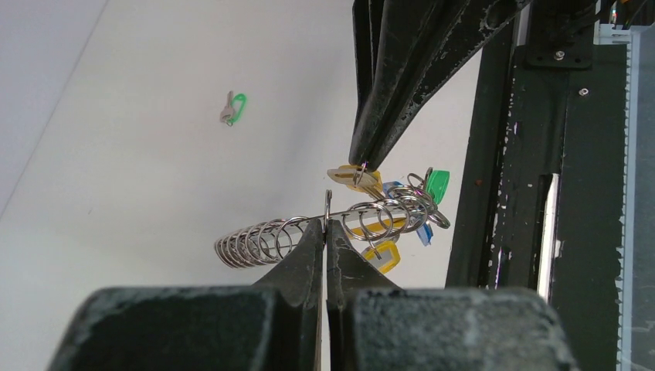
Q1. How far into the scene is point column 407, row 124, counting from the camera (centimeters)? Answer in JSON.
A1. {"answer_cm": 13.4}

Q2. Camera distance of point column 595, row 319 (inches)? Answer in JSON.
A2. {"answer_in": 12.5}

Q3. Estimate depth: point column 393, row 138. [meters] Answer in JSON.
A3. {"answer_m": 0.139}

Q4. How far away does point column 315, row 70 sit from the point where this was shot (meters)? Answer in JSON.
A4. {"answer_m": 0.487}

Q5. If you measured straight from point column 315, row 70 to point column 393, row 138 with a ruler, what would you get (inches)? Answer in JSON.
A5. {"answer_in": 15.0}

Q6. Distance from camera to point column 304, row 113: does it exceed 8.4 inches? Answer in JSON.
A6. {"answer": true}

